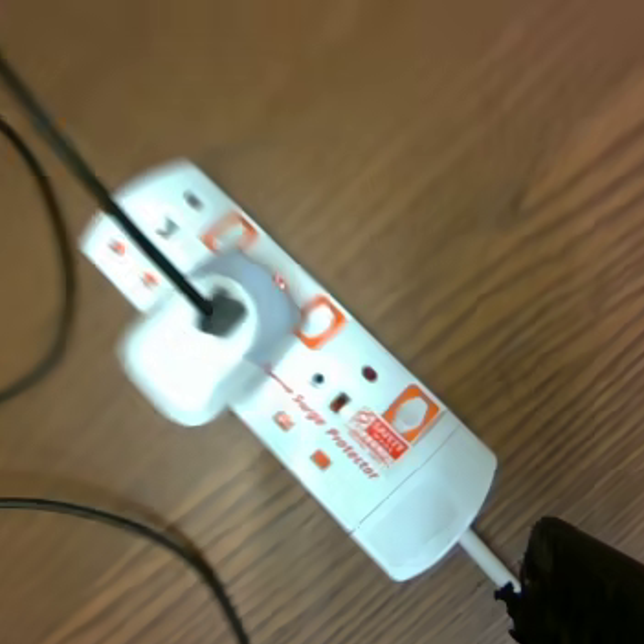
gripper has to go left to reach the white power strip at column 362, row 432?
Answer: No.
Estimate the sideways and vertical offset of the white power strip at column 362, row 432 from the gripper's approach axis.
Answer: Go 5.1 cm right and 7.1 cm down.
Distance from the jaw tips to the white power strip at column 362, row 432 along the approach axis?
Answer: Looks like 13.6 cm.
